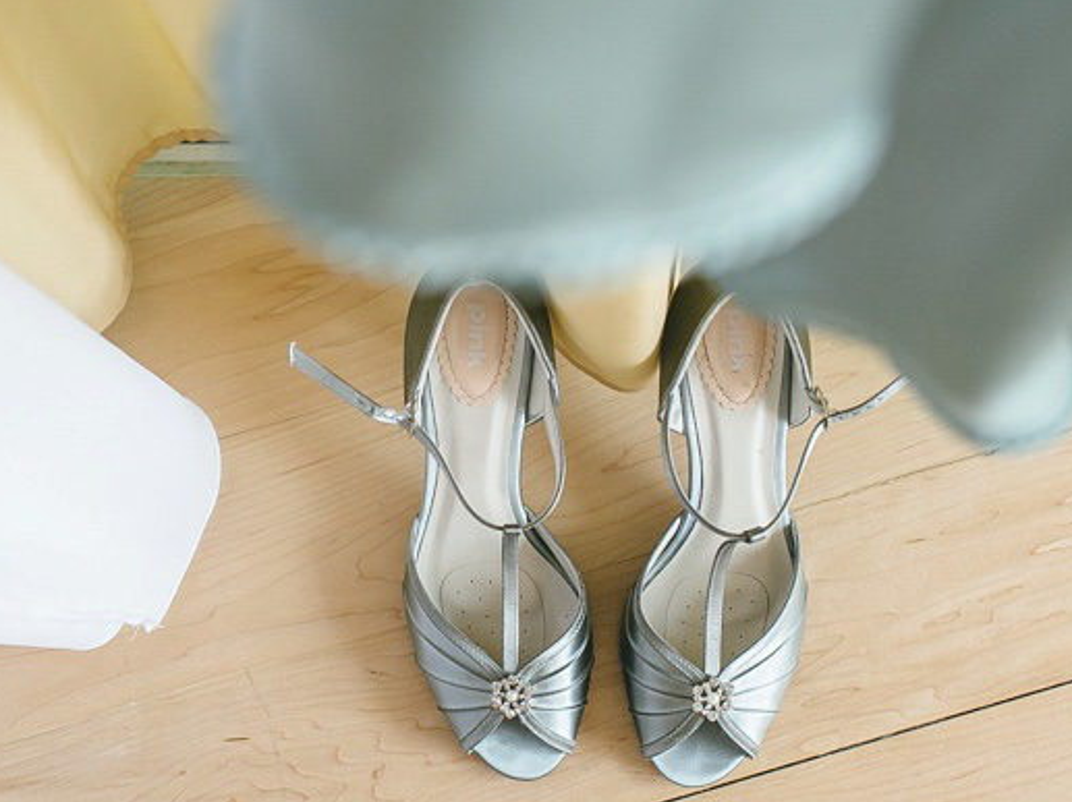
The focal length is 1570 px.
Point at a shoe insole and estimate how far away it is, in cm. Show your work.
Location: (484, 475)
Opposite edges: (467, 289), (496, 662)
Size in the image = sqrt((496 - 467)^2 + (662 - 289)^2) = 374 px
Real size: about 17.0 cm
Distance = focal length * real size / size in the image = 1570 * 17.0 / 374 = 71.4 cm
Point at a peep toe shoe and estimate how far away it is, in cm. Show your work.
Location: (720, 539)
Opposite edges: (699, 784), (741, 307)
Size in the image = sqrt((741 - 699)^2 + (784 - 307)^2) = 479 px
Real size: about 21.4 cm
Distance = focal length * real size / size in the image = 1570 * 21.4 / 479 = 70.1 cm
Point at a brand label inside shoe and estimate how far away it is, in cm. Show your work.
Location: (475, 345)
Opposite edges: (469, 403), (482, 287)
Size in the image = sqrt((482 - 469)^2 + (403 - 287)^2) = 117 px
Real size: about 5.3 cm
Distance = focal length * real size / size in the image = 1570 * 5.3 / 117 = 71.1 cm
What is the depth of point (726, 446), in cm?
71.0
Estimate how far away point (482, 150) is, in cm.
26.8
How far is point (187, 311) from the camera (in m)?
0.753
